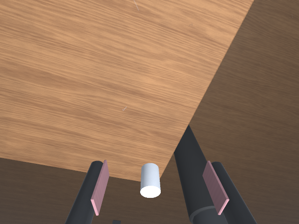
Does the cylinder at (149, 180) appear deeper in the image than point (53, 98)? Yes or no? -> Yes
Does point (9, 188) appear deeper in the image than point (230, 24)? Yes or no? -> Yes
Does point (272, 47) appear deeper in the image than point (171, 162)? Yes or no? -> No
Along the viewing direction, how far away is point (272, 75)? (Unit: centimetres) Number only. -> 93.7
Point (230, 107) is how far from the camera? (Unit: centimetres) Number only. -> 105.5
